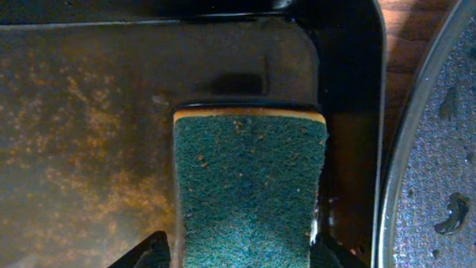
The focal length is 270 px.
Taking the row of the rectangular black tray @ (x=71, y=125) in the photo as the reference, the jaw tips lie below it.
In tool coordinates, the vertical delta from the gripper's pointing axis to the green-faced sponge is 0.018 metres up.
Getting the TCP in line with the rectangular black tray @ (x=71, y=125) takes 0.070 metres left and 0.032 metres up.
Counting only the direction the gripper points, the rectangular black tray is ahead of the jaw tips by 0.034 metres.
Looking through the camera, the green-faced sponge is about 0.090 metres away.
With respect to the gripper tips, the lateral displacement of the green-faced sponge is 0.003 metres right.
